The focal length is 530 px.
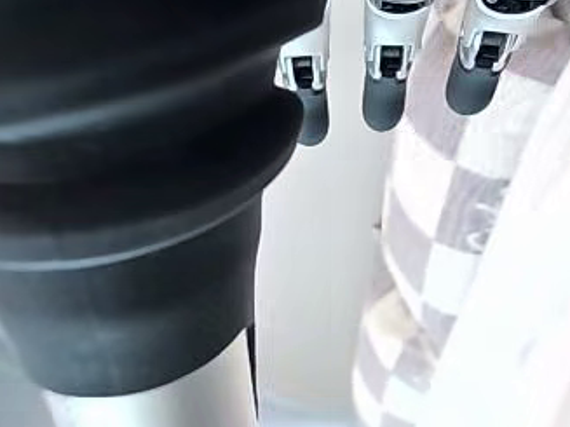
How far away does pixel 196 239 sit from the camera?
64 mm

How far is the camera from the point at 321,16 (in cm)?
6.4

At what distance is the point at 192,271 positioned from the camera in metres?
0.07

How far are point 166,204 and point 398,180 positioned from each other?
29.13 inches

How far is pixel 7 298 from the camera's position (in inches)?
2.53

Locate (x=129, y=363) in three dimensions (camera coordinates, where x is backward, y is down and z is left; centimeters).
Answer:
(-6.7, 1.8, 1.9)

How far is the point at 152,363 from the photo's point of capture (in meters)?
0.07

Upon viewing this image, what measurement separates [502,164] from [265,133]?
0.62 metres

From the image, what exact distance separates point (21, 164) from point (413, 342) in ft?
3.17

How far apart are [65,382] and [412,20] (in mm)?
119

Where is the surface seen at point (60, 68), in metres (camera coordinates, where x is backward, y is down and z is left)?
(-0.047, -0.013, 0.020)

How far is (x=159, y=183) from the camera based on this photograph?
2.23 inches

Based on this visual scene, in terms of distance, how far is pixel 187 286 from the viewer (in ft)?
0.22

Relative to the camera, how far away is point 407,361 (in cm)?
96.7

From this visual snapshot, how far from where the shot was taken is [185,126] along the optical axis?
5.7 cm

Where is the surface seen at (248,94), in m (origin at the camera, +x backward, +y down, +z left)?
(-0.061, -0.014, 0.004)

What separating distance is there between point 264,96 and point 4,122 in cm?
2.8
